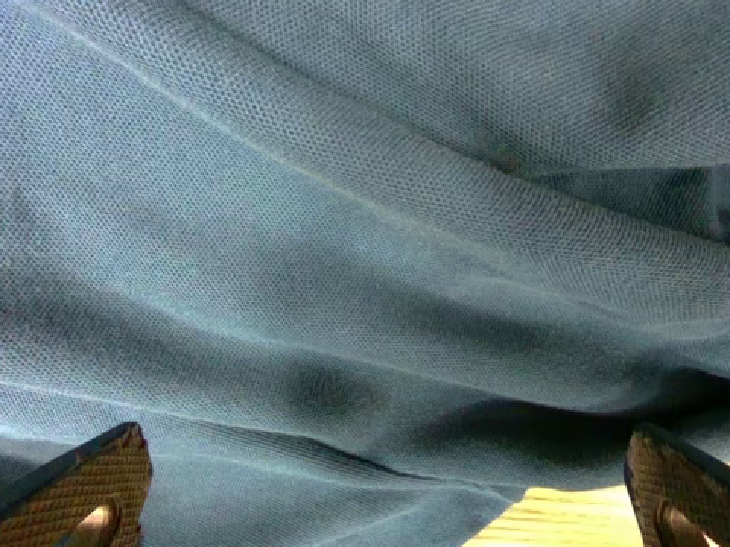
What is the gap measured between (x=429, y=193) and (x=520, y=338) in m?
0.064

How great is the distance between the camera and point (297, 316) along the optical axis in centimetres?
15.3

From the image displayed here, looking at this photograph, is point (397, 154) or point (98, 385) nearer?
point (397, 154)

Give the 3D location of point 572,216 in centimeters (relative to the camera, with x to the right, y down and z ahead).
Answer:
(5.6, -1.5, 13.0)

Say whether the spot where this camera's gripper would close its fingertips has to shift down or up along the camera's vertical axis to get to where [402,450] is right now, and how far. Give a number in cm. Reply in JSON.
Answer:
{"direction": "down", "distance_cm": 2.9}

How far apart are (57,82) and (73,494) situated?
0.307 feet

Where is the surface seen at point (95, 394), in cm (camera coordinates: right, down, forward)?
(-8.0, 3.6, 15.0)

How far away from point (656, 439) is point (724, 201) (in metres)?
0.102

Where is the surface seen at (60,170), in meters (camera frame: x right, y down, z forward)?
(-0.077, -0.026, 0.128)

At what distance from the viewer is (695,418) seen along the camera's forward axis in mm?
171

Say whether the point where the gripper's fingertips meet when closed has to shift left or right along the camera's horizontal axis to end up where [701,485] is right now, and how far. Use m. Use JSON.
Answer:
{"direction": "right", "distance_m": 0.046}

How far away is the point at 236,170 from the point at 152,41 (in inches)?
1.35

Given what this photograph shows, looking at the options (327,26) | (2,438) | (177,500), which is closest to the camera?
(327,26)

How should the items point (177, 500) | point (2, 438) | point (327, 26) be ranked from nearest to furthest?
point (327, 26), point (2, 438), point (177, 500)

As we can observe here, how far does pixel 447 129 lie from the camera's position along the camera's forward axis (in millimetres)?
130

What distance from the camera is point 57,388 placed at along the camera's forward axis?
0.485 ft

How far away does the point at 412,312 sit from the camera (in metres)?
0.156

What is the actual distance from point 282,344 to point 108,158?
7.1 cm

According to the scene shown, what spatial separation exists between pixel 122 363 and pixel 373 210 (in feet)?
0.286

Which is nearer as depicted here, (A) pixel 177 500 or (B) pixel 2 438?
(B) pixel 2 438

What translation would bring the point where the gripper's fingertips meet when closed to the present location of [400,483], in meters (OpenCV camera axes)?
(0.009, 0.044, 0.087)

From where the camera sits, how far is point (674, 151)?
0.133 meters

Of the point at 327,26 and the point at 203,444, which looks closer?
the point at 327,26

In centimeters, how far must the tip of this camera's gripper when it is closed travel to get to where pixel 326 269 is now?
6.4

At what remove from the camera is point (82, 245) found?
0.452 feet

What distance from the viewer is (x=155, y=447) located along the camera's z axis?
170 mm

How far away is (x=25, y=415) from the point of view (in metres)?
0.157
